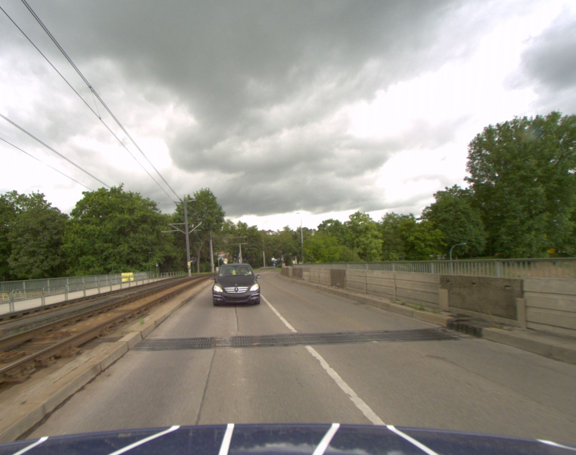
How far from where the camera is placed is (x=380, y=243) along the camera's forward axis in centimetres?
6633

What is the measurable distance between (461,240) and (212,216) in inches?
2183

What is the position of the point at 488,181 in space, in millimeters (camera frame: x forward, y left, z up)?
(87079, -46609, 10251)

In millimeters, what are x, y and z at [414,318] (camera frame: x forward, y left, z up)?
(8280, -3076, -2335)

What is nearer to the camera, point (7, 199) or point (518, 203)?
point (7, 199)

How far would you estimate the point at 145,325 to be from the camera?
7196mm

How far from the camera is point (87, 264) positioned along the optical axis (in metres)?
39.5

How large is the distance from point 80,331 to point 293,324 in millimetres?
5634

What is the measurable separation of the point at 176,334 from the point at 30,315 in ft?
24.4

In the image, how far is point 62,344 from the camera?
19.1 feet

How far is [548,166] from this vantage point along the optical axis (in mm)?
78799

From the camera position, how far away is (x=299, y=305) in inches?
467

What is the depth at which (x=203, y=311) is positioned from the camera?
414 inches

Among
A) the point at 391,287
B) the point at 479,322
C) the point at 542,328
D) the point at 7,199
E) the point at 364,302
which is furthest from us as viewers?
the point at 7,199

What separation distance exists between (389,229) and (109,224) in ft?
201

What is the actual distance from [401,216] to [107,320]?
85088 mm

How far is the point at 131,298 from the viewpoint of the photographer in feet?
46.0

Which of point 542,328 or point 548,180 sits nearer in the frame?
point 542,328

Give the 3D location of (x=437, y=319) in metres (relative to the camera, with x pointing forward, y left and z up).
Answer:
(7.83, -3.41, -2.19)

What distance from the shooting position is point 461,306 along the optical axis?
291 inches

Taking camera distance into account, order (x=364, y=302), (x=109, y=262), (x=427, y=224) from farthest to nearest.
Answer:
(x=427, y=224), (x=109, y=262), (x=364, y=302)

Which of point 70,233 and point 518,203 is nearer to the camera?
point 70,233

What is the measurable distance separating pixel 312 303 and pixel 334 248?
42706mm
